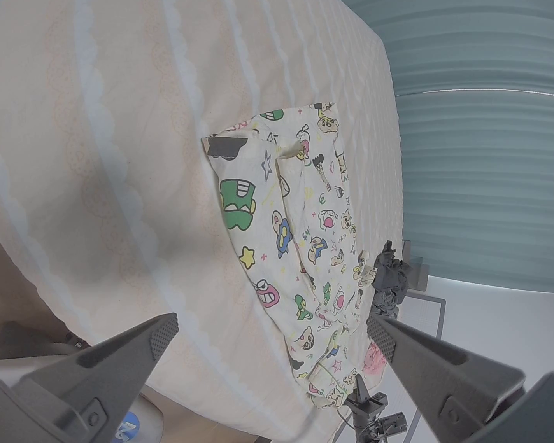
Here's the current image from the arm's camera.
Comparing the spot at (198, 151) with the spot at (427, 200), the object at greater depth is the spot at (427, 200).
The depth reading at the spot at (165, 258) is 5.7 inches.
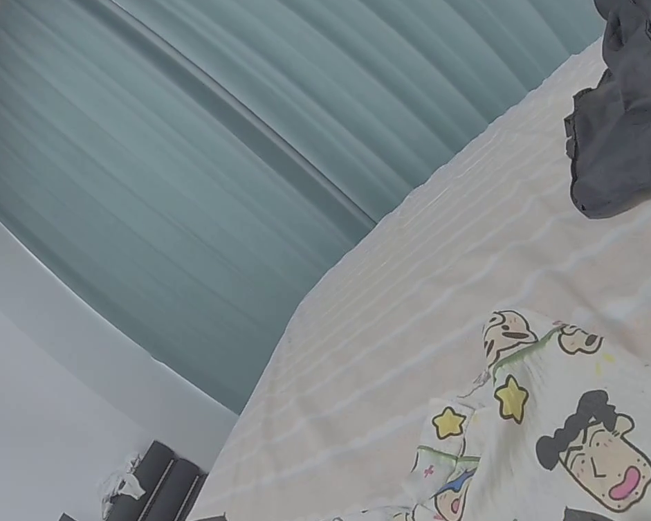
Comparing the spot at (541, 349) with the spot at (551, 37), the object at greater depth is the spot at (551, 37).
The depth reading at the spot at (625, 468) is 3.5 inches.
